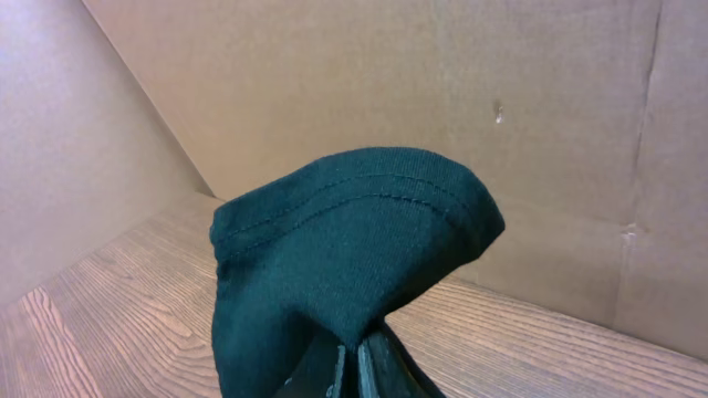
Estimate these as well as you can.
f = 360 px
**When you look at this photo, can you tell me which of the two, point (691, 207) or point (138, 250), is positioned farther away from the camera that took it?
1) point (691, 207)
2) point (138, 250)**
2) point (138, 250)

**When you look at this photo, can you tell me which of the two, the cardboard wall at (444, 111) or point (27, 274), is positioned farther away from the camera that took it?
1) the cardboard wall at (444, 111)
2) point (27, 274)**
2) point (27, 274)

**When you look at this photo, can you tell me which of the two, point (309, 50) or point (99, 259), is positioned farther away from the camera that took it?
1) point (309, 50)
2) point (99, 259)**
2) point (99, 259)

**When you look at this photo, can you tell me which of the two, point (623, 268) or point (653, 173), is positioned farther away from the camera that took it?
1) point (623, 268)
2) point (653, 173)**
1) point (623, 268)

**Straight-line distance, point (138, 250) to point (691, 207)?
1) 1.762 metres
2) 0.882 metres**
2) 0.882 metres

